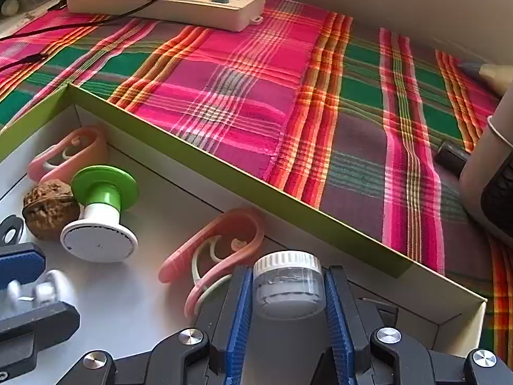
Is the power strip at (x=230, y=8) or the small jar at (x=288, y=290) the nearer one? The small jar
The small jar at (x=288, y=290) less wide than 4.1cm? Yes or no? Yes
